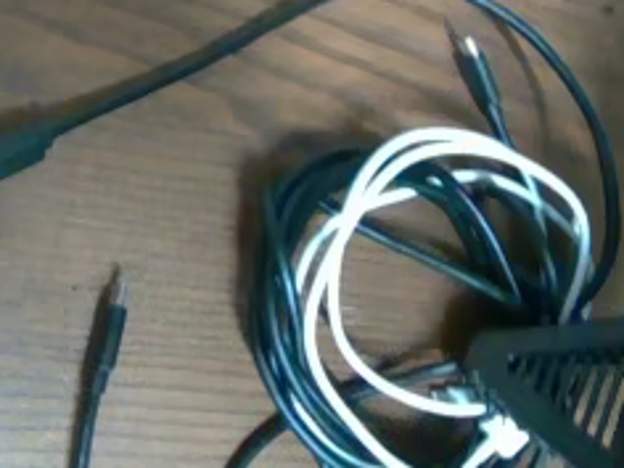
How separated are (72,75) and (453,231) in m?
0.149

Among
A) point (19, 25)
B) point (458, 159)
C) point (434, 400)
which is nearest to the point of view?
point (19, 25)

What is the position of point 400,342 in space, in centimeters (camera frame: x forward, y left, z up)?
(30.7, -3.0, -3.7)

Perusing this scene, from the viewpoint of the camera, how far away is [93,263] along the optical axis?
0.252 m

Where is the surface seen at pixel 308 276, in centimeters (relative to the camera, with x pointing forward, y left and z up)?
(27.8, 0.2, -1.3)

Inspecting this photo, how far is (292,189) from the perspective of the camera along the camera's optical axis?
28.1cm

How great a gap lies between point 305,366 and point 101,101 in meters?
0.102

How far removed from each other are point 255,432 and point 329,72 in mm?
123

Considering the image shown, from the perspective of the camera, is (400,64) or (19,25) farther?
(400,64)

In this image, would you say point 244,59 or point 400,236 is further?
point 400,236

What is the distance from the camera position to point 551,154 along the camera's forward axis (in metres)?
0.350

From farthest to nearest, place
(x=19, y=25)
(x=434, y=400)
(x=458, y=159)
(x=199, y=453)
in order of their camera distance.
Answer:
(x=458, y=159) → (x=434, y=400) → (x=199, y=453) → (x=19, y=25)

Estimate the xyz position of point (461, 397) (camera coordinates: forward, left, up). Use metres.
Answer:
(0.305, -0.050, -0.055)

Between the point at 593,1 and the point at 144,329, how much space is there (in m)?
0.241

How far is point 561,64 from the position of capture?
352 millimetres

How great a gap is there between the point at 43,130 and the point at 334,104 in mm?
103

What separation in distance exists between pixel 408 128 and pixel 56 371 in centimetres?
15.0

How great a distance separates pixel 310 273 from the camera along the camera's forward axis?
278mm

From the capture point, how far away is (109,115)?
0.256 meters

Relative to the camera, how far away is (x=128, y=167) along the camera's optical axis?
0.258m

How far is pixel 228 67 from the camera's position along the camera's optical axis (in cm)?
27.8

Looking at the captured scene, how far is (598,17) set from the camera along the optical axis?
0.372 m
